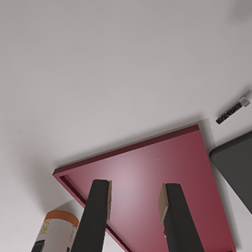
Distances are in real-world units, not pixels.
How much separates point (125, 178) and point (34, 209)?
0.172 meters

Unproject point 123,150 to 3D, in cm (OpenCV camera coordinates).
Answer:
(-0.3, 2.9, 23.2)

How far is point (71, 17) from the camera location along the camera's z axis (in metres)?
0.168

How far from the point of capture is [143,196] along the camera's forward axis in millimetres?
281

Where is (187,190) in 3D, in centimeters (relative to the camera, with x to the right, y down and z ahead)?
(8.1, 8.6, 26.7)

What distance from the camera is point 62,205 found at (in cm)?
31.1

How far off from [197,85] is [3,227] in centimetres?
40.6

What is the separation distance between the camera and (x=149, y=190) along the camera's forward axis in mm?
272

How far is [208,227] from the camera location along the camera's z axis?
31.2 centimetres

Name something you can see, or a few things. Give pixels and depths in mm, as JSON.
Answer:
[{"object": "bolt", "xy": [233, 109], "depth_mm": 195}, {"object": "tray", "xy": [143, 190], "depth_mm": 274}]

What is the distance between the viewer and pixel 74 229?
1.032 feet

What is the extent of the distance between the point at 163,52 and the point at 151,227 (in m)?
0.270

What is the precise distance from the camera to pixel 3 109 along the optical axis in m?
0.220

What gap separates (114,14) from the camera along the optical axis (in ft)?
0.540
